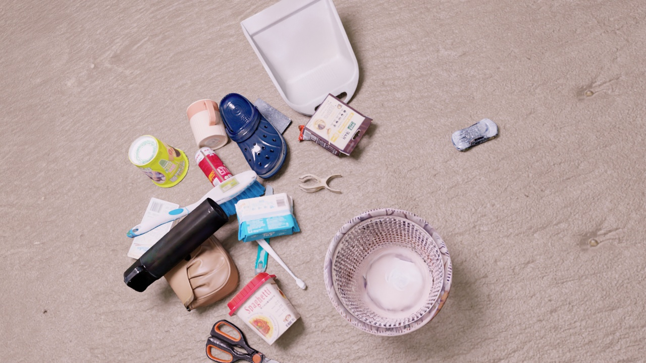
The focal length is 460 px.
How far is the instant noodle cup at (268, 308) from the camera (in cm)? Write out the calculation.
Opposite edges: (244, 287), (285, 331)
Physical size ~ 12.9 cm
Apparent size = sqrt((285 - 244)**2 + (331 - 287)**2) = 60 px
Distance from the camera = focal length * physical size / apparent size = 460 * 12.9 / 60 = 98.9 cm
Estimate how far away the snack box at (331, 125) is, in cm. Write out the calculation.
Opposite edges: (312, 114), (358, 143)
Physical size ~ 12.7 cm
Apparent size = sqrt((358 - 312)**2 + (143 - 114)**2) = 54 px
Distance from the camera = focal length * physical size / apparent size = 460 * 12.7 / 54 = 108.2 cm
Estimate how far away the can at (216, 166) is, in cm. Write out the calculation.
Opposite edges: (199, 149), (223, 181)
Physical size ~ 10.0 cm
Apparent size = sqrt((223 - 199)**2 + (181 - 149)**2) = 40 px
Distance from the camera = focal length * physical size / apparent size = 460 * 10.0 / 40 = 115.0 cm
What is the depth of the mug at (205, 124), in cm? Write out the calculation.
Opposite edges: (199, 100), (215, 149)
Physical size ~ 13.2 cm
Apparent size = sqrt((215 - 199)**2 + (149 - 100)**2) = 52 px
Distance from the camera = focal length * physical size / apparent size = 460 * 13.2 / 52 = 116.8 cm
